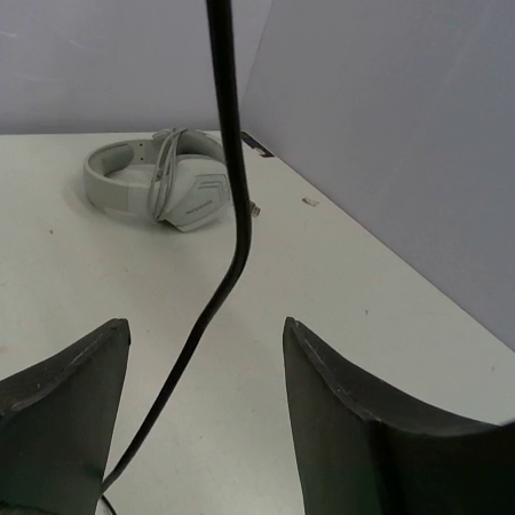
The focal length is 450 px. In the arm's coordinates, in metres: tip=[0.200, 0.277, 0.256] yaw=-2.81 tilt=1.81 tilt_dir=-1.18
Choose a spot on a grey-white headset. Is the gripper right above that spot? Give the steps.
Grey-white headset: at (185, 193)
Going straight down, the gripper lands: below the picture
Offset right in the picture ≈ -0.001 m
Offset up in the picture ≈ 0.404 m
Picture right, in the arm's axes = (cos(yaw), sin(yaw)) = (cos(-2.81), sin(-2.81)) = (-0.946, -0.326)
Picture up, in the arm's axes = (-sin(yaw), cos(yaw)) = (0.326, -0.946)
Move = offset right × picture right + offset up × picture up = -0.001 × (-0.946, -0.326) + 0.404 × (0.326, -0.946) = (0.133, -0.382) m
New position = tip + move = (0.200, 0.277) + (0.133, -0.382) = (0.333, -0.105) m
Length of the move = √(0.133² + (-0.382)²) = 0.404 m
Lined up (within 0.02 m)? 0.404 ≥ 0.02, so no
